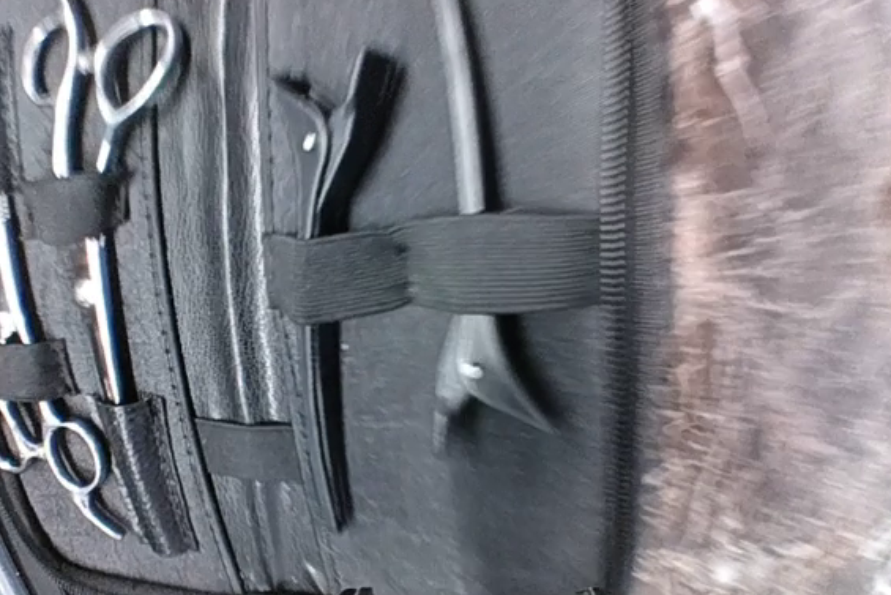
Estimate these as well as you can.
Question: what's the real distance the black case located at x=477, y=535 to the strap located at x=511, y=261
Measure in centimeters.
Answer: 7.8 cm.

Question: The strap located at x=511, y=261 length? Measure in centimeters.
Answer: 8.0 cm.

Question: Tell me how wide the strap located at x=511, y=261 is. Measure in centimeters.
Answer: 2.0 cm.

Question: Which is farther from the spot the photo was taken from, the strap located at x=511, y=261 or the black case?
Answer: The black case.

